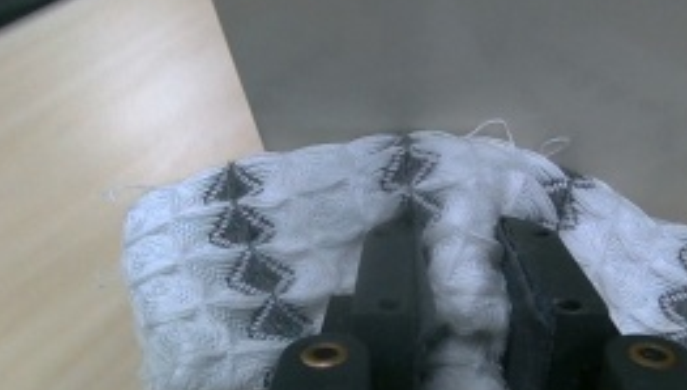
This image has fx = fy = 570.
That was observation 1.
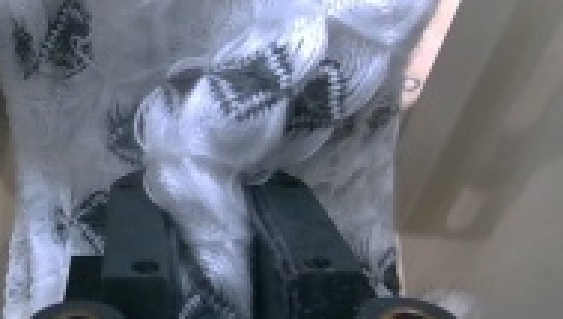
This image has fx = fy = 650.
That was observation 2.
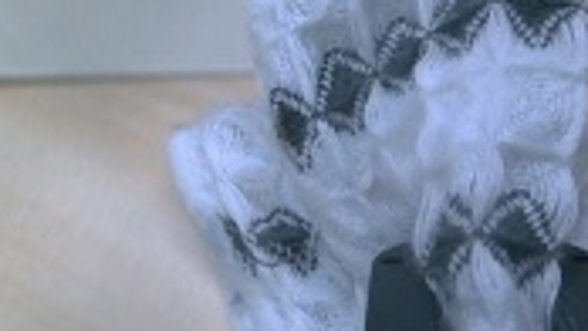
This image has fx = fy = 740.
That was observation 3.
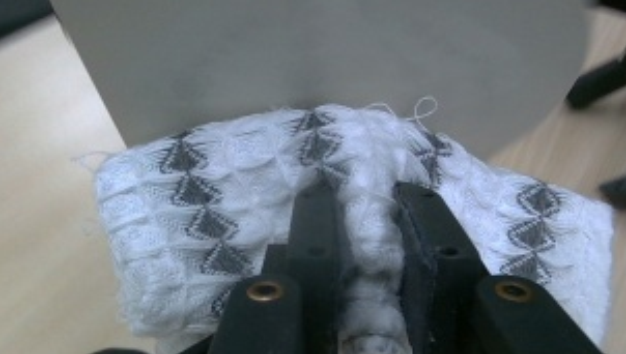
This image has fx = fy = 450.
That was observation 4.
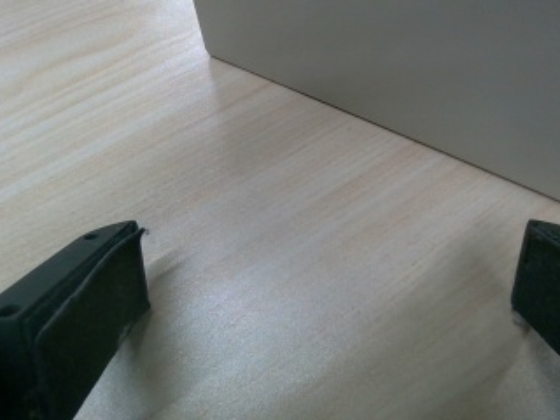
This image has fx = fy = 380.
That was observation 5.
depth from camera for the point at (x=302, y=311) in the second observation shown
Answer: The camera is 77 millimeters from the point at (x=302, y=311) in the second observation shown.
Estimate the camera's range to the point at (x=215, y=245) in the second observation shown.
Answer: It's about 86 millimeters away.
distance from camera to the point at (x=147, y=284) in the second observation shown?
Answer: Somewhere near 74 millimeters.
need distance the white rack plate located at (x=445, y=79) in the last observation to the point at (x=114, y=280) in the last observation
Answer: roughly 92 millimeters
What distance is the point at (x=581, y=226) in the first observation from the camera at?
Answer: About 106 millimeters.
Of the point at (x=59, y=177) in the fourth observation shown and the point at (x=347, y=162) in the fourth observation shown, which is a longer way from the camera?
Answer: The point at (x=59, y=177) in the fourth observation shown is more distant.
